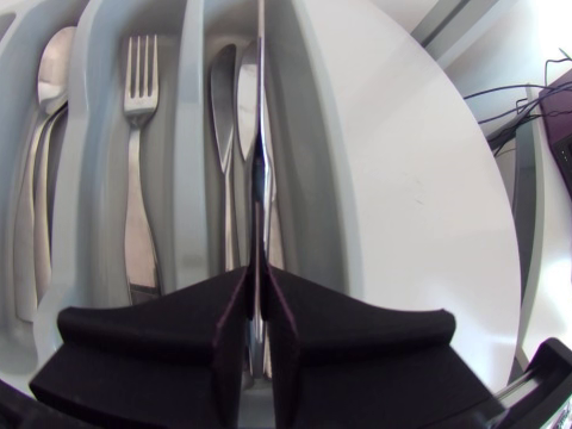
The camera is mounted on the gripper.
- Estimate how far from the lens pixel [224, 97] is. Roughly is fine.
- 16 cm.
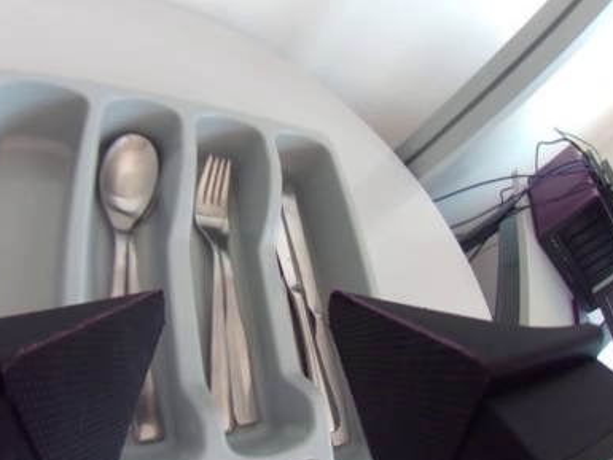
- Estimate how far from the lens pixel [464, 129] is. Roughly is fine.
- 45 cm.
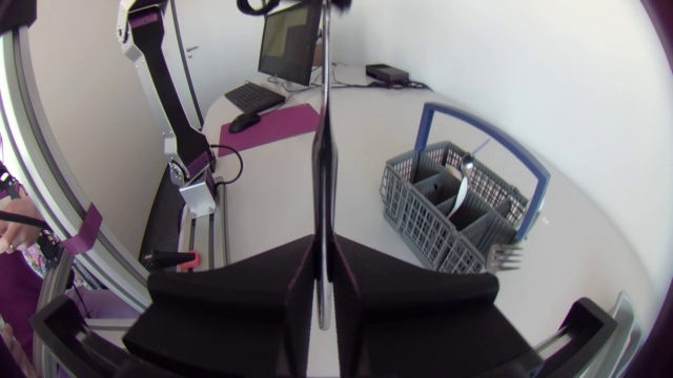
- Estimate how far from the lens pixel [427, 47] is. Roughly is fine.
- 89 cm.
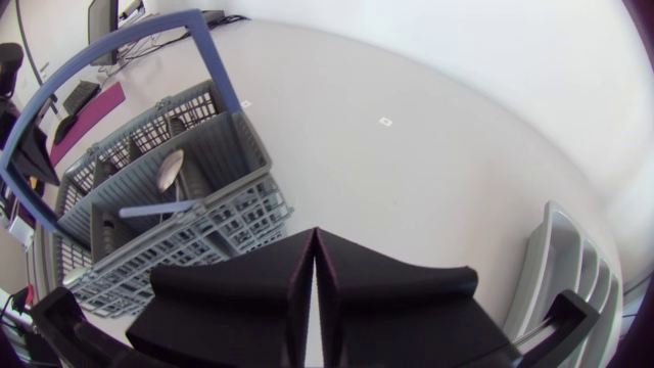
- Estimate how far from the lens pixel [298, 9] is. Roughly is fine.
- 61 cm.
